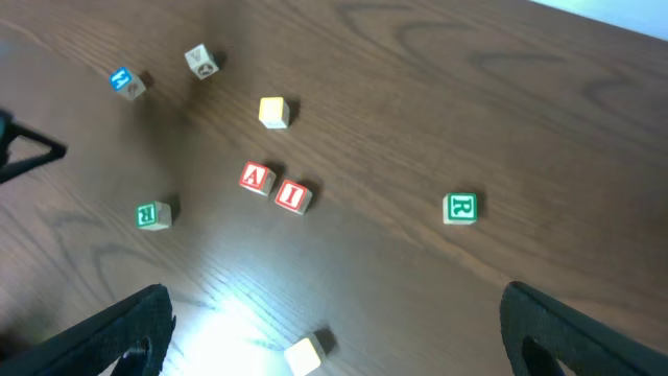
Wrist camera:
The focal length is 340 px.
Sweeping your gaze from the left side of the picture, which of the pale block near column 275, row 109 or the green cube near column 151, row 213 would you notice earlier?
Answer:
the green cube
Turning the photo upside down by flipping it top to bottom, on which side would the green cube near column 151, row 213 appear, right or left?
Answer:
left
